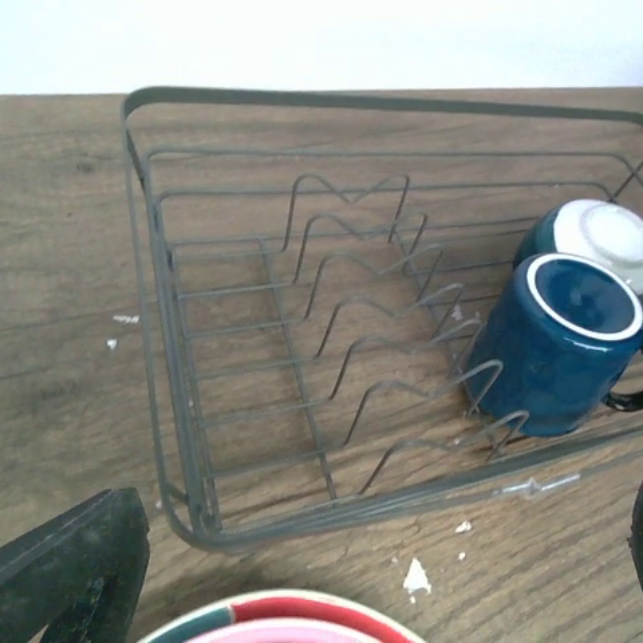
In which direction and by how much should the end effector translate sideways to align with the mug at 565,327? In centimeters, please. right: 9.4cm
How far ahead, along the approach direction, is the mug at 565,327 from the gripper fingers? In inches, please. 7.0in
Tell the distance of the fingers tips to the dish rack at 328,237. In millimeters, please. 343mm
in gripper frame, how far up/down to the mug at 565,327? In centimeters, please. down: 4.5cm
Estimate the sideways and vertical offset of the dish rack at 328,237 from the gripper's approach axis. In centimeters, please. left: 4.6cm; down: 4.1cm
